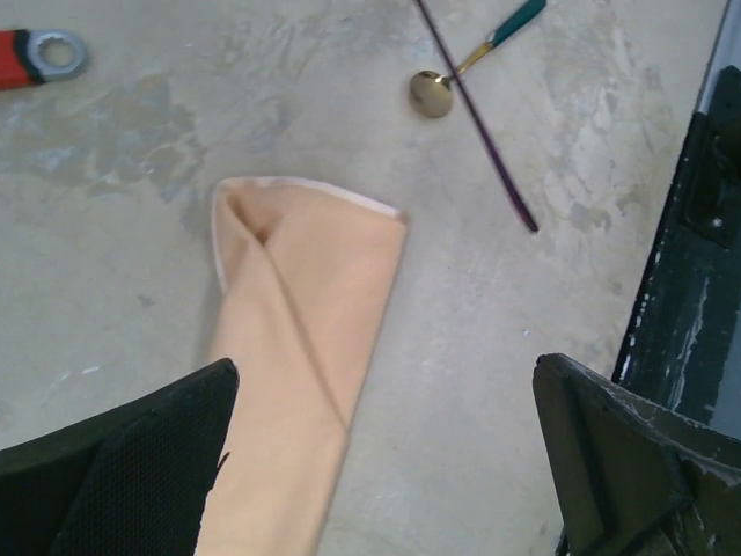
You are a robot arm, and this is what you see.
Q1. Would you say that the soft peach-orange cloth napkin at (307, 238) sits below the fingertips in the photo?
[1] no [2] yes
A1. 1

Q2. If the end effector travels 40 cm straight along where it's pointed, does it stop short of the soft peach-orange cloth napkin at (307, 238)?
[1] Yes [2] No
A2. 2

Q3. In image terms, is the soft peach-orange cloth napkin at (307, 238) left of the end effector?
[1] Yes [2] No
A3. 1

